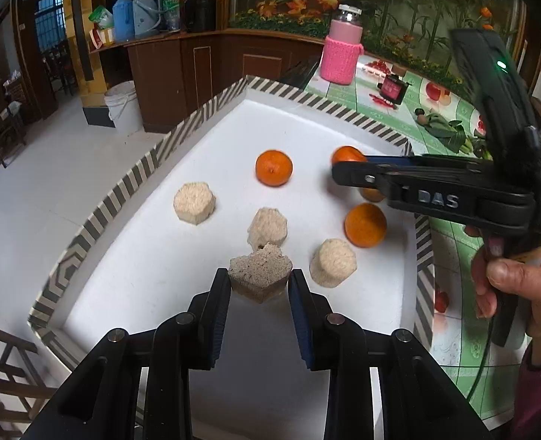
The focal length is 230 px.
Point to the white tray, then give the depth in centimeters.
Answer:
(141, 261), 13.7 centimeters

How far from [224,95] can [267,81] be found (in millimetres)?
69

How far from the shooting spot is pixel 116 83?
4.323 ft

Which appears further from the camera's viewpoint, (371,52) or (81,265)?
(371,52)

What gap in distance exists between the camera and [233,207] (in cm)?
17.7

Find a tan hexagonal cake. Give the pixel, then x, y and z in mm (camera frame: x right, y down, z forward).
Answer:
(260, 275), at (-5, 28, 116)

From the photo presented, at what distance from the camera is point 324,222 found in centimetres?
18.5

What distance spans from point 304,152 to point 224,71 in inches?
52.92

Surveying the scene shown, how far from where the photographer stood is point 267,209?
15.7 centimetres

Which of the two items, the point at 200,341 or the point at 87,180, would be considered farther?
the point at 87,180

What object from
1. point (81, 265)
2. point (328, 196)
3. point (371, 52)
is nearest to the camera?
point (81, 265)

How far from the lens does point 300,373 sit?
11.7 cm

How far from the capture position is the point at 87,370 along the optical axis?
0.138ft

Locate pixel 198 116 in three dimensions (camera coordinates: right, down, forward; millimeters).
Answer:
(-65, -96, 190)

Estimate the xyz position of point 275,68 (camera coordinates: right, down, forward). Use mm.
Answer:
(40, -887, 1137)

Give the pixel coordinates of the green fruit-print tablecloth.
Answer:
(452, 336)

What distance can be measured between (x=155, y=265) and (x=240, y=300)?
62mm

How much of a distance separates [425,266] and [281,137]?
0.626ft

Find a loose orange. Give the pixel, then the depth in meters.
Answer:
[274, 167], 0.181 meters

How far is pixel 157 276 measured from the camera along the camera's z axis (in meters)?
0.134

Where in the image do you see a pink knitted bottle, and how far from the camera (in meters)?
(341, 50), 0.362 meters

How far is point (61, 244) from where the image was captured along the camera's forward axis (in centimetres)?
87.8
